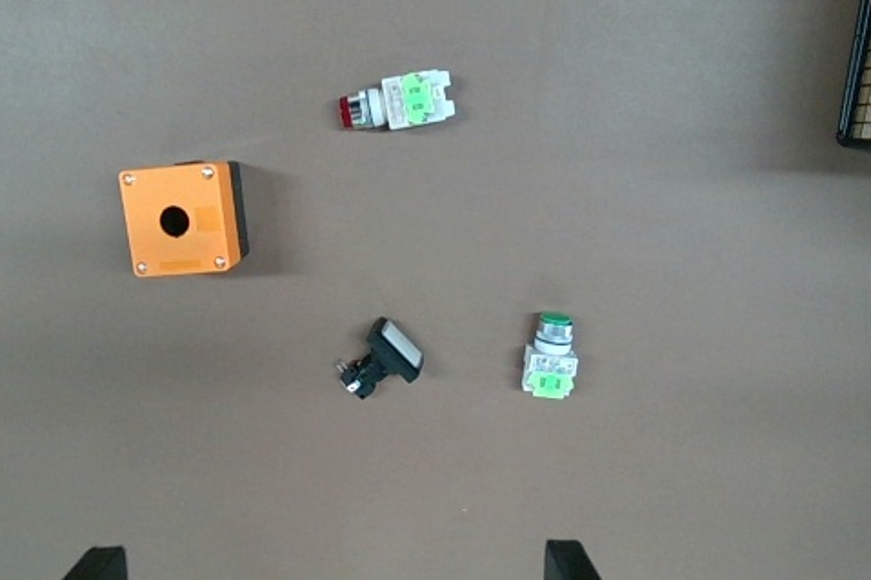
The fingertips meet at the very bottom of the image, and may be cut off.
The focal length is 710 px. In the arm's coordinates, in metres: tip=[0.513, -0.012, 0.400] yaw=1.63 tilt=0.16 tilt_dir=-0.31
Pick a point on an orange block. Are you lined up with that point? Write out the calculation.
Orange block: pixel (184, 210)
Spot straight below the gripper: (401, 247)
Offset right in the image ~ -0.154 m
Offset up in the image ~ 0.039 m
Image right, in the arm's axes = (cos(yaw), sin(yaw)) = (cos(1.63), sin(1.63)) = (-0.059, 0.998)
Image up, in the arm's axes = (-sin(yaw), cos(yaw)) = (-0.998, -0.059)
Move = offset right * image right + offset up * image up = -0.154 * (-0.059, 0.998) + 0.039 * (-0.998, -0.059) = (-0.030, -0.156) m
Target = tip + move = (0.513, -0.012) + (-0.030, -0.156) = (0.483, -0.168) m
Length of the move = sqrt((-0.030)**2 + (-0.156)**2) = 0.159 m
Lined up (within 0.02 m)? 0.159 >= 0.02, so no
